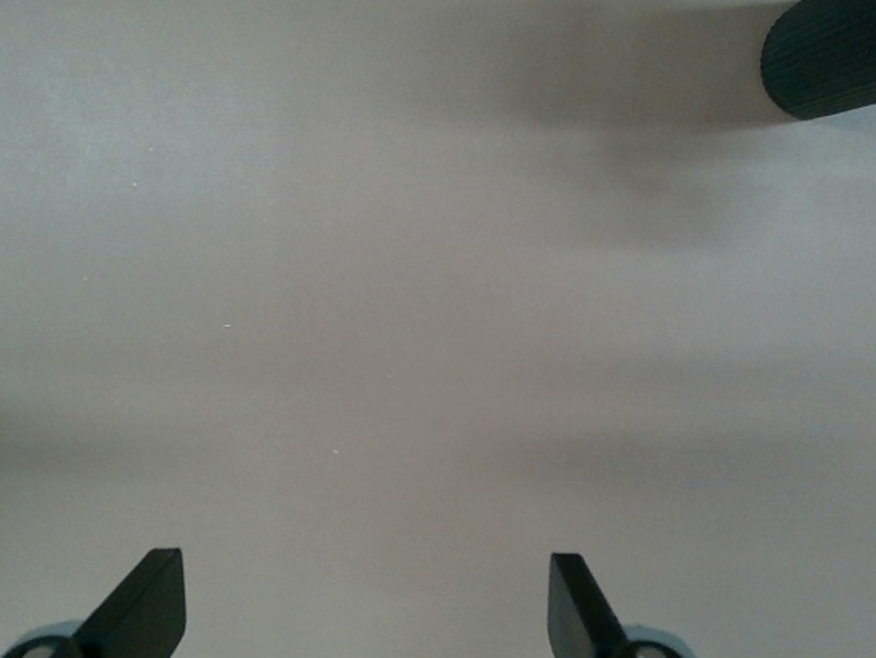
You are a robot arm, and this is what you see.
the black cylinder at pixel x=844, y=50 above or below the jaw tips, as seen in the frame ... above
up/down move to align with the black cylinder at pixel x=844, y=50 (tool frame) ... 22 centimetres up
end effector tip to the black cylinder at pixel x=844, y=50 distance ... 45 centimetres
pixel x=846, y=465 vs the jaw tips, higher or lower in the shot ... higher
